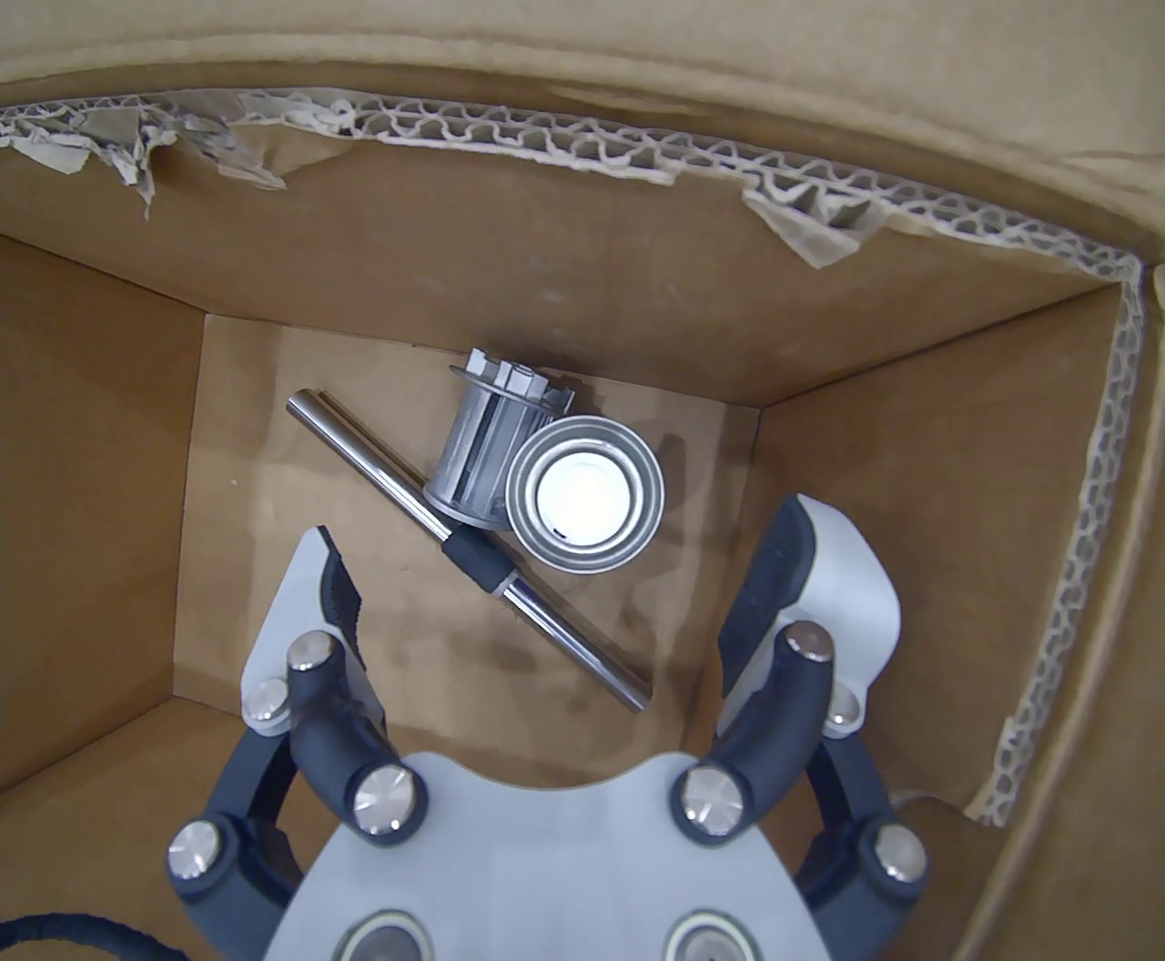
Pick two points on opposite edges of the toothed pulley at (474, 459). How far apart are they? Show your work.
Physical size ≈ 6.6 cm
Opposite edges: (447, 514), (521, 365)
Apparent size = √((521 - 447)² + (514 - 365)²) = 166 px
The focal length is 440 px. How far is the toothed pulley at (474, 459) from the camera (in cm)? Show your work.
Distance from the camera = focal length · physical size / apparent size = 440 · 6.6 / 166 = 17.5 cm
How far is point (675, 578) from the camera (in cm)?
21.7
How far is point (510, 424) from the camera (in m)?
0.174
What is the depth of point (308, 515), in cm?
22.7
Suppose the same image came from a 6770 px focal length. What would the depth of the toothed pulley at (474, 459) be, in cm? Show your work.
Distance from the camera = focal length · physical size / apparent size = 6770 · 6.6 / 166 = 269.2 cm
